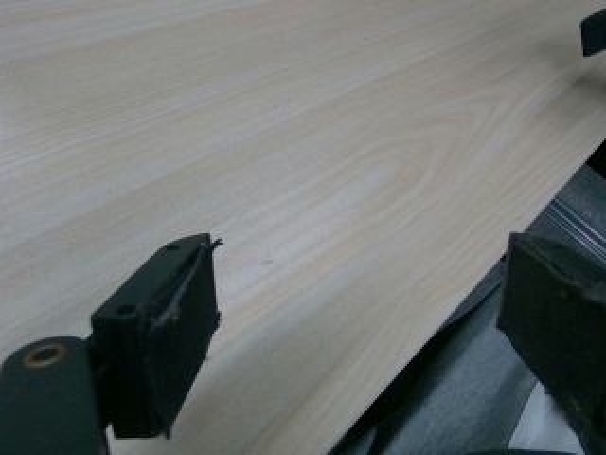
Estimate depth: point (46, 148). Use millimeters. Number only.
156
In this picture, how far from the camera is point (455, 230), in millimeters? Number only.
183
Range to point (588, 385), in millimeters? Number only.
68
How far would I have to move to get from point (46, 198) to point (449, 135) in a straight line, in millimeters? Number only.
189
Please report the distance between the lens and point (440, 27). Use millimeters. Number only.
287
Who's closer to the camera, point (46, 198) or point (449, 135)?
point (46, 198)
